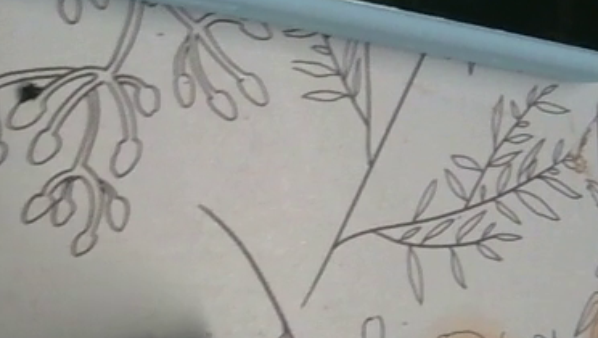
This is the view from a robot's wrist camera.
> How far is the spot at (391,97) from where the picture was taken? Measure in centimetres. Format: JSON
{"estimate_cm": 11.5}
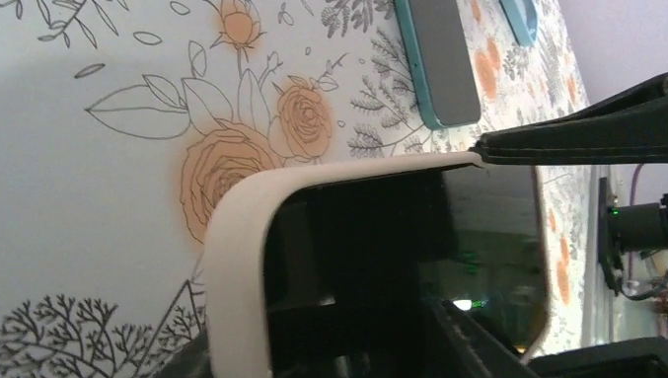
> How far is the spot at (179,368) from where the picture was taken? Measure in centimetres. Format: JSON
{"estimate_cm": 7.0}
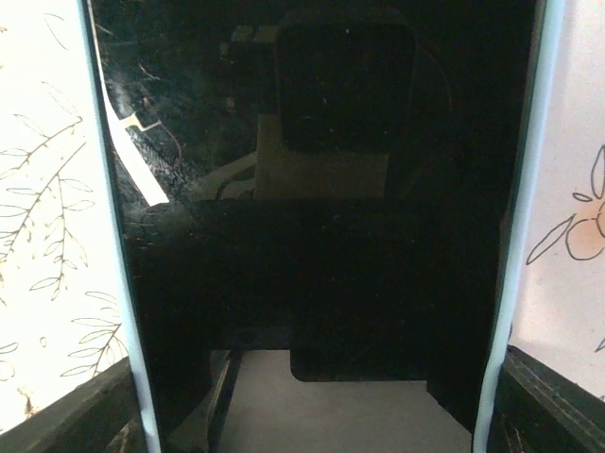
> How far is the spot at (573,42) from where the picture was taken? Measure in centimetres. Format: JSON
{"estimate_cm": 7.2}
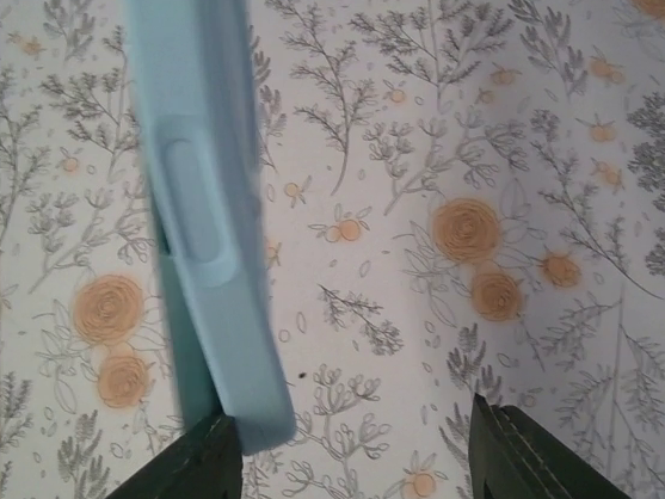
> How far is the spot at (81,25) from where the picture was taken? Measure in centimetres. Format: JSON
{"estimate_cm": 35.2}
